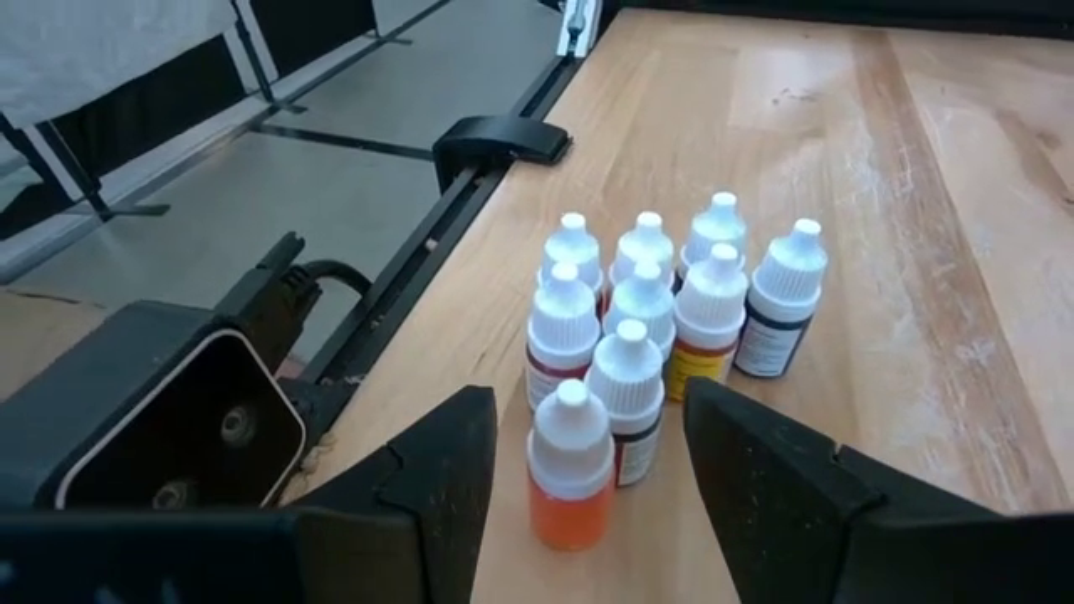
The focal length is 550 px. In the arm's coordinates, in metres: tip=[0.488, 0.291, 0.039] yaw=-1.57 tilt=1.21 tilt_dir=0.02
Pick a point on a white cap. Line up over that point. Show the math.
White cap: pixel (568, 443)
Spot straight below the gripper: (592, 400)
Offset right in the image ≈ -0.005 m
Offset up in the image ≈ -0.012 m
Image right, in the arm's axes = (cos(yaw), sin(yaw)) = (cos(-1.57), sin(-1.57)) = (0.001, -1.000)
Image up, in the arm's axes = (-sin(yaw), cos(yaw)) = (1.000, 0.001)
Move = offset right × image right + offset up × image up = -0.005 × (0.001, -1.000) + (-0.012) × (1.000, 0.001) = (-0.012, 0.005) m
Goal = tip + move = (0.488, 0.291) + (-0.012, 0.005) = (0.476, 0.296) m
Distance to move = √((-0.012)² + 0.005²) = 0.013 m
Lined up to begin with (within 0.02 m)? 0.013 < 0.02, so yes
